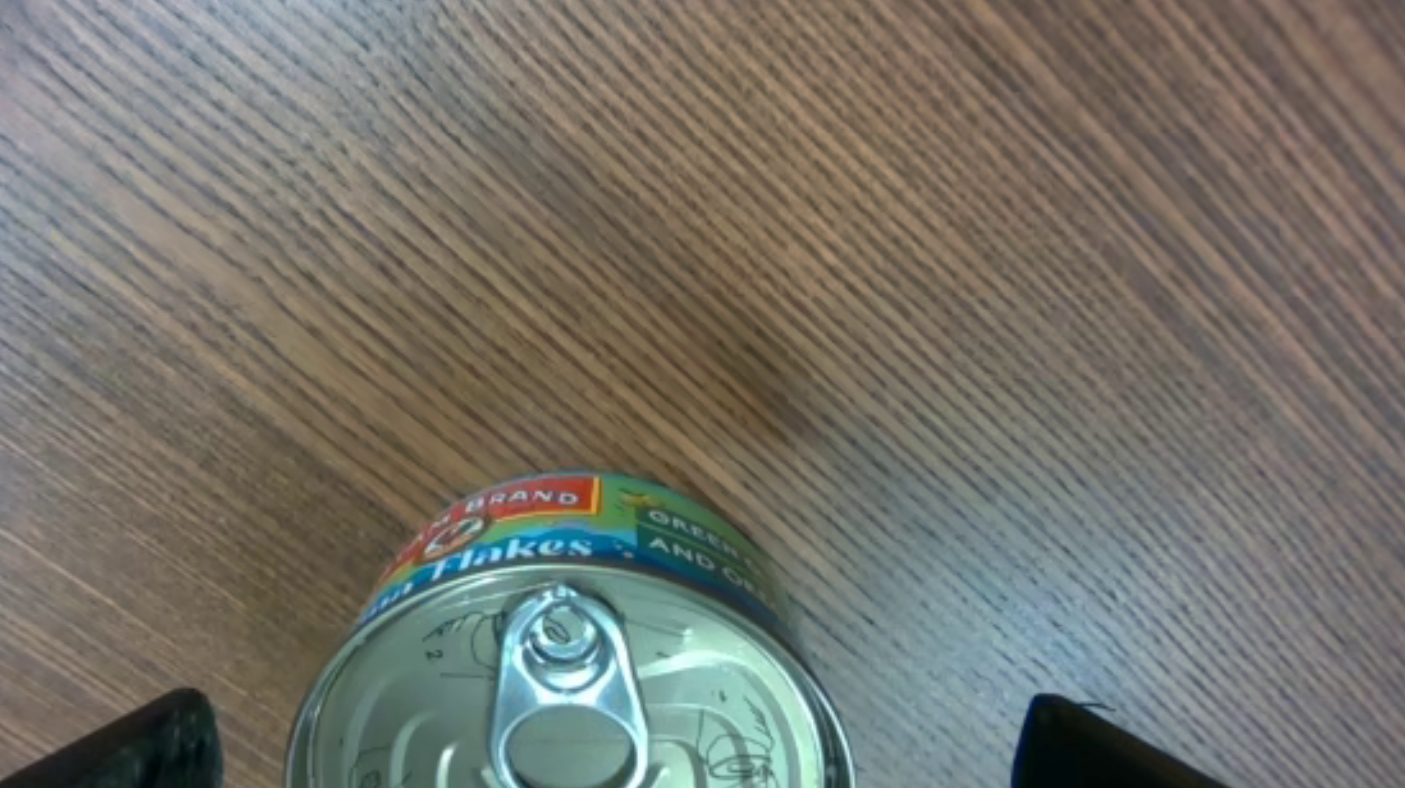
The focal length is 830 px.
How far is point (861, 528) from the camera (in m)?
0.133
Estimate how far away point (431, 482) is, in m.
0.131
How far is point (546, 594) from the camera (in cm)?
10.1
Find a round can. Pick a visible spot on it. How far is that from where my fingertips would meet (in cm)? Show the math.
Where the fingertips would meet: at (614, 732), depth: about 9.5 cm
Round can: at (569, 732), depth: about 10.7 cm
Ahead = object depth - fingertip depth = 10.7 - 9.5 = 1.2 cm
Right of the fingertips: about -0.6 cm
Down from the fingertips: about 0.4 cm
Total distance = sqrt(ahead^2 + right^2 + down^2) = sqrt(1.2^2 + (-0.6)^2 + 0.4^2) = 1.4 cm
